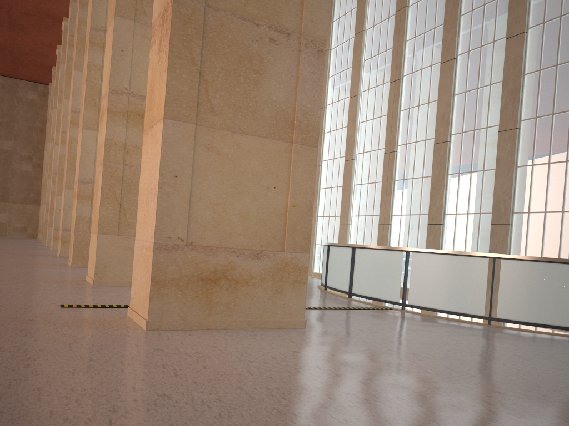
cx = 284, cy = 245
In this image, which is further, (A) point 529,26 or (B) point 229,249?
(A) point 529,26

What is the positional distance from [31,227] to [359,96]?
143ft

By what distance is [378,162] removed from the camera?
2484cm

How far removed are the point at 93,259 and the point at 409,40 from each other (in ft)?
58.6

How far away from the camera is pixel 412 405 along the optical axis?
521 cm

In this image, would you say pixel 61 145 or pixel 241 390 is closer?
pixel 241 390

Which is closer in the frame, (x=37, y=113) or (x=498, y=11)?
(x=498, y=11)

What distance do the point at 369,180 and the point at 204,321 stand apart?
60.4 ft

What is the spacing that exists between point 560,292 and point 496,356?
14.1 feet

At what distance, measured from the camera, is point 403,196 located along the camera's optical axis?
75.6ft

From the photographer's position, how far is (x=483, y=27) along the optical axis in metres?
19.6

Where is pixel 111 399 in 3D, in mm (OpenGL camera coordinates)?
(-1645, -1471, -4673)

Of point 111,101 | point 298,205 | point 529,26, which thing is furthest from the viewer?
point 529,26

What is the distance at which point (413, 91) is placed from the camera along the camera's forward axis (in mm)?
22963

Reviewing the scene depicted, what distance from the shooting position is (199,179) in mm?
8474

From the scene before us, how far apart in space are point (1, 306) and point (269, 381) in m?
6.35

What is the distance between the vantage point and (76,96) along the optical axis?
25.6 metres

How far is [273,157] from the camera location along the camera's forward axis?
29.9 feet

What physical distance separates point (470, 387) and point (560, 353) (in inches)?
156

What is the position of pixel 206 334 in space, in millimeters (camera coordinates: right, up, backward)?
(-1293, -1488, -8204)

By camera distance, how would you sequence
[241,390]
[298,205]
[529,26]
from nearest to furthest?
[241,390] < [298,205] < [529,26]

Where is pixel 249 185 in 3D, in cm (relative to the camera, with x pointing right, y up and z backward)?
(-64, 108, -892)

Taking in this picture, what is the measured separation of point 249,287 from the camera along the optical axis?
8.97 m
